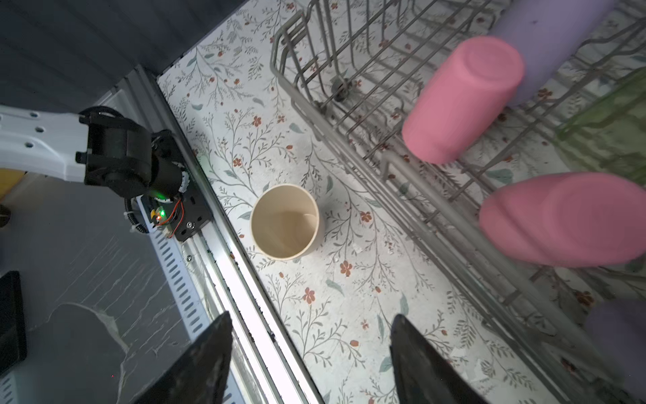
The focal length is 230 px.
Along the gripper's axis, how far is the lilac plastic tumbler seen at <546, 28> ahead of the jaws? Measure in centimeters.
18.1 centimeters

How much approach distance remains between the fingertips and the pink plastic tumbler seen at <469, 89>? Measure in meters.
0.146 meters

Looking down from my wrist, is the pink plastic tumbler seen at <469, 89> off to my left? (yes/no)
No

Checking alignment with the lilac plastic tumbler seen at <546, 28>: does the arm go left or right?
Right

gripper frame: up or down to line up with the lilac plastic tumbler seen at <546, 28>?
Up

